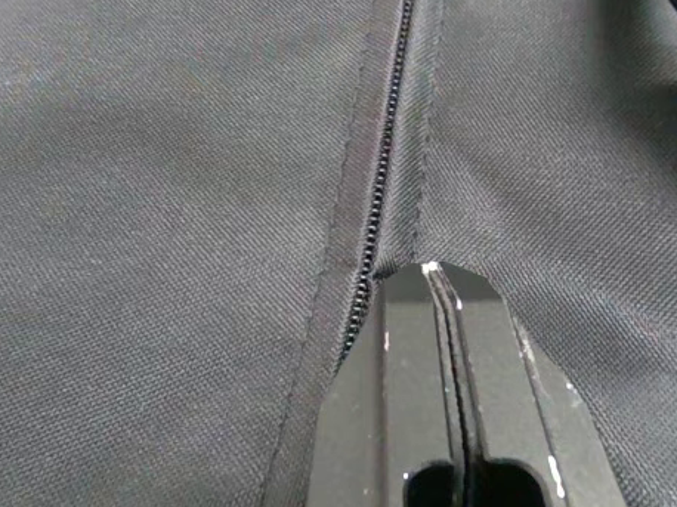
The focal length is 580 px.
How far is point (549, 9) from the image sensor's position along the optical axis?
0.424ft

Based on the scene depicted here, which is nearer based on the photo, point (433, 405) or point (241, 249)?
point (433, 405)

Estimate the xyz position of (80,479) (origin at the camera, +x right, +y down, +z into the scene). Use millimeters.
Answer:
(-39, 34, 92)

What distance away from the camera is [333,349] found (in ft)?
0.304

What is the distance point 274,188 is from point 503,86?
0.052 m

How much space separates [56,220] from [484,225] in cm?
8.3

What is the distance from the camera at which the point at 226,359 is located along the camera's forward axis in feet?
0.317

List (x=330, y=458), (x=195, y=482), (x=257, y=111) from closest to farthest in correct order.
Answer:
(x=330, y=458) < (x=195, y=482) < (x=257, y=111)

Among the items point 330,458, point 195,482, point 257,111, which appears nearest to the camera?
point 330,458

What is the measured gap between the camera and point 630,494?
0.249 ft

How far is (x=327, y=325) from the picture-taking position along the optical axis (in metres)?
0.096

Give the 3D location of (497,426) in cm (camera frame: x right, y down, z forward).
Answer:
(1.7, 1.8, 6.0)

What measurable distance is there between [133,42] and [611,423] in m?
0.128

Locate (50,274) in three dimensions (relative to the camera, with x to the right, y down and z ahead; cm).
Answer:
(-5.3, 0.4, 11.1)

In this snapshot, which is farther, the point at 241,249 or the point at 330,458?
the point at 241,249

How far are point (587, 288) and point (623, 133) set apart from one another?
0.035 metres

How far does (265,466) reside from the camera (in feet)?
0.282

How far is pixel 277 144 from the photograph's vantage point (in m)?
0.117

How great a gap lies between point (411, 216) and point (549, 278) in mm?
26

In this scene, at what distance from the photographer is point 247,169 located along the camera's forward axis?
0.377 feet

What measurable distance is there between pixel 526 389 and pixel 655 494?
30 millimetres

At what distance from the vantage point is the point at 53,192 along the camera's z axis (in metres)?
0.122

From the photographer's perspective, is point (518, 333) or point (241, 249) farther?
point (241, 249)
